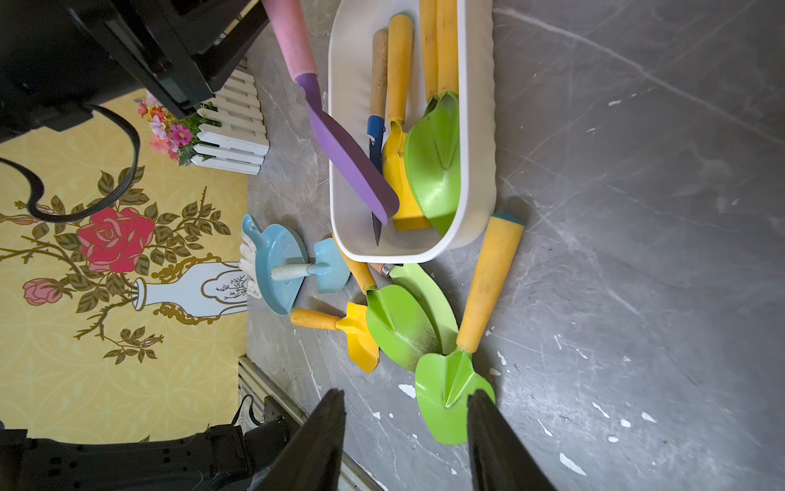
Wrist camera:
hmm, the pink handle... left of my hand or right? Left.
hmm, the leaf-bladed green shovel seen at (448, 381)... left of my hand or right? Right.
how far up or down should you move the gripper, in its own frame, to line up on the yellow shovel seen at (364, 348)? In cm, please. Down: 17.1 cm.
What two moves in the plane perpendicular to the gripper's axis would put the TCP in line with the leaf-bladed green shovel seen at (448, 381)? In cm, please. Right: 3.9 cm; down: 11.1 cm.
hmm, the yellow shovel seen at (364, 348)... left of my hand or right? Left.
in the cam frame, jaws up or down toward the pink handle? Up.
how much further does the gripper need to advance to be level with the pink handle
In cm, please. 14.2 cm.
